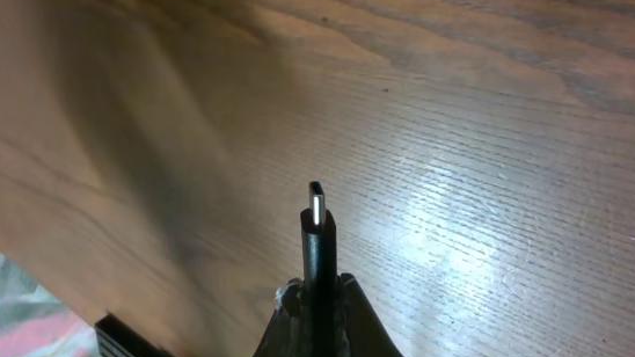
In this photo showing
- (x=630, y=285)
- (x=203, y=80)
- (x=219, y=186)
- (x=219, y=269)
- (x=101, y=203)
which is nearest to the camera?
(x=630, y=285)

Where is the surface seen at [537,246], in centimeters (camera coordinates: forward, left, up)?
(19.4, -11.2, -3.5)

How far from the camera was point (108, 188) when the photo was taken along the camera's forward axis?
0.39 meters

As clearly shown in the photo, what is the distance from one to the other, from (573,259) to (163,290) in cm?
37.3

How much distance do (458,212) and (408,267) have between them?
0.167 feet

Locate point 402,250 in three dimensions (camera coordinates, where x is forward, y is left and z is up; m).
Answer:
(0.235, -0.053, -0.045)

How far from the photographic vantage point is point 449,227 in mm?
215

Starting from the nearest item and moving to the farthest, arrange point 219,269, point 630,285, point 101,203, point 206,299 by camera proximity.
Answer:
point 630,285 < point 219,269 < point 206,299 < point 101,203

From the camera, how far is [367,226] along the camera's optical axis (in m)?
0.24

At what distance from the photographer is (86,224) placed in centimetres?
44.8

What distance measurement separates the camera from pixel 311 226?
0.08 m

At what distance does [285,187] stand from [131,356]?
1.157ft

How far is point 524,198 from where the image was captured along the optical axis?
189 mm

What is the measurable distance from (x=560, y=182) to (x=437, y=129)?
2.44 inches

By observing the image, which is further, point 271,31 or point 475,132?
point 271,31

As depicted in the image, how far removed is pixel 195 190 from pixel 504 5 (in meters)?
0.26

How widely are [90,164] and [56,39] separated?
0.13 meters

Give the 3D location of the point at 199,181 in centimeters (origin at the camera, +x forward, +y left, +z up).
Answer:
(31.3, 9.8, -0.2)

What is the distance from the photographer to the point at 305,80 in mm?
230

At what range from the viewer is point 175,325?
417mm

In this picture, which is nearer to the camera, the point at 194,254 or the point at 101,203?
the point at 194,254

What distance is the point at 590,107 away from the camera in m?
0.16
